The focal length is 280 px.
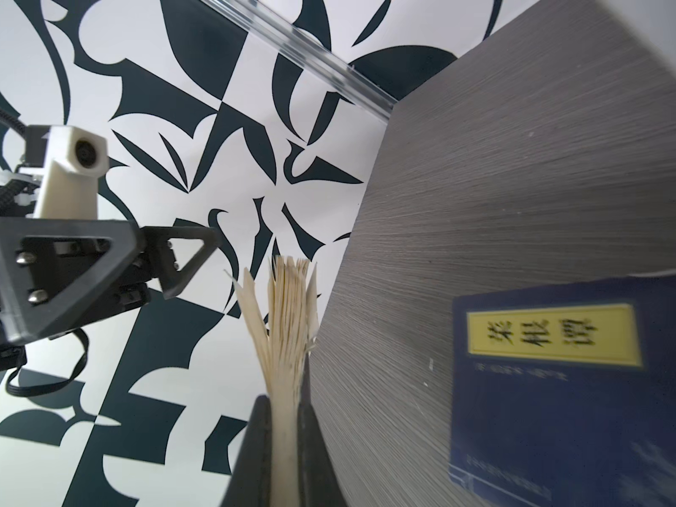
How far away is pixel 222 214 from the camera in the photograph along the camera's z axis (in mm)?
482

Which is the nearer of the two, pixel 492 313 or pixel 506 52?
pixel 492 313

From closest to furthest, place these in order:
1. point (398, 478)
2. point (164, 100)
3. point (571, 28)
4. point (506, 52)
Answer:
point (398, 478), point (571, 28), point (506, 52), point (164, 100)

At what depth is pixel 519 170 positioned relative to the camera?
283 mm

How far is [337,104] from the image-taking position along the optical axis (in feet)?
1.88

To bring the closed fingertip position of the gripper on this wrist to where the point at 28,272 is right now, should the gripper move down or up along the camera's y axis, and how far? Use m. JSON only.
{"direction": "up", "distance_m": 0.042}

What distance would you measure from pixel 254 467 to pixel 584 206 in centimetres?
26.3

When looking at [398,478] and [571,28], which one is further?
[571,28]

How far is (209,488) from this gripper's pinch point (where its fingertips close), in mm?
576

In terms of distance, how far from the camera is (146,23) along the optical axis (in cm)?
41.9

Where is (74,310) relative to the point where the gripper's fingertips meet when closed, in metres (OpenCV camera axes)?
(-0.129, -0.022, 0.043)

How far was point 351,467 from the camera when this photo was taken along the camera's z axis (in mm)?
313

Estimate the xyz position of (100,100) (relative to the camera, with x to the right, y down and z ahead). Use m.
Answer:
(-0.371, -0.225, 0.392)

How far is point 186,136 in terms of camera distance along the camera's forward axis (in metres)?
0.45

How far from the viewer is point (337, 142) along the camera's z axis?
1.889 ft

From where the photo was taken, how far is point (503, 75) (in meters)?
0.34

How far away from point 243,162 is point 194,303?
0.25m

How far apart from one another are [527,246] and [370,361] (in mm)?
195

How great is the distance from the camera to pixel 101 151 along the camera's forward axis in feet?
0.67

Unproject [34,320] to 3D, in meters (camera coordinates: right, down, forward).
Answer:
(-0.162, 0.034, 0.128)

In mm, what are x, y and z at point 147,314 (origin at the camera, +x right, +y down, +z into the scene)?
(-323, 97, 434)

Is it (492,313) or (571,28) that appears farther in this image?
(571,28)

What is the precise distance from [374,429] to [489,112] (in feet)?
1.12

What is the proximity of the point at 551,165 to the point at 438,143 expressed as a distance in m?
0.16

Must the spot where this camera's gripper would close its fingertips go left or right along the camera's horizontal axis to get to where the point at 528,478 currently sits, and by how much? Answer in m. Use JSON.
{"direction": "right", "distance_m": 0.127}

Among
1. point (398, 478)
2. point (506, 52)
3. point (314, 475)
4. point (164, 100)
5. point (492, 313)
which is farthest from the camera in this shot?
point (164, 100)

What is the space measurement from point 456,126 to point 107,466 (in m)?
0.71
